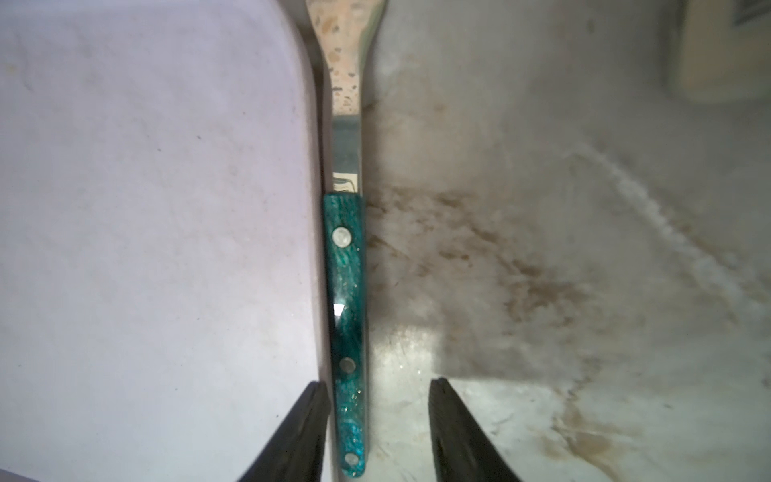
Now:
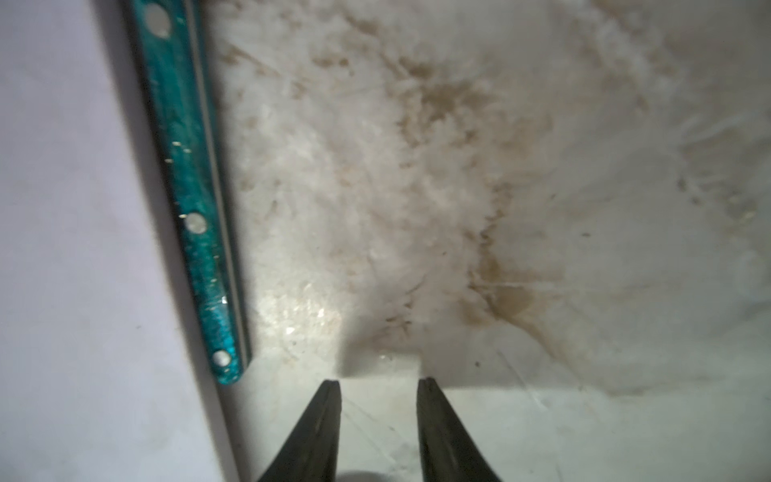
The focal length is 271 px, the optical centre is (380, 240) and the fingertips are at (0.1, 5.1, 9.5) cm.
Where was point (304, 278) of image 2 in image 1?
[405, 399]
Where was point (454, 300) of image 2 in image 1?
[536, 436]
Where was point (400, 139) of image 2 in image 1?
[505, 315]
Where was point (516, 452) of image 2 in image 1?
out of view
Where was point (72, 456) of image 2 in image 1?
out of view
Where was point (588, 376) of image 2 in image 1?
out of view
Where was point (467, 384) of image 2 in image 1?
out of view
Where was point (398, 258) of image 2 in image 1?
[490, 397]
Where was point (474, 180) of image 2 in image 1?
[567, 352]
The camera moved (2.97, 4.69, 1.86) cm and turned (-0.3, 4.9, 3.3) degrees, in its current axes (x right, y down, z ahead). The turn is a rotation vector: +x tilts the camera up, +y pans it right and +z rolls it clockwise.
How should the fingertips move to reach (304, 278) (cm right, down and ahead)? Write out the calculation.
In image 1: (405, 399)
Lens distortion: small, but non-square pixels can throw off triangulation
Depth by eye ≈ 9.2 cm
Right of the camera = (x − centre x) × depth ÷ focal length = (304 − 380) × 9.2 ÷ 271 = -2.6 cm
Down from the camera = (y − centre y) × depth ÷ focal length = (278 − 240) × 9.2 ÷ 271 = 1.3 cm
From the fingertips = (right, down, depth) − fingertips = (-2.6, 1.3, 9.2) − (0.1, 5.1, 9.5) = (-2.7, -3.8, -0.3) cm
Would closing now pinch that exact spot? no
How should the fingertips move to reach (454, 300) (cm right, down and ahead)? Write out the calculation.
In image 1: (536, 436)
Lens distortion: small, but non-square pixels can throw off triangulation
Depth by eye ≈ 8.9 cm
Right of the camera = (x − centre x) × depth ÷ focal length = (454 − 380) × 8.9 ÷ 271 = 2.4 cm
Down from the camera = (y − centre y) × depth ÷ focal length = (300 − 240) × 8.9 ÷ 271 = 2.0 cm
From the fingertips = (right, down, depth) − fingertips = (2.4, 2.0, 8.9) − (0.1, 5.1, 9.5) = (2.3, -3.1, -0.6) cm
Would closing now pinch that exact spot? no
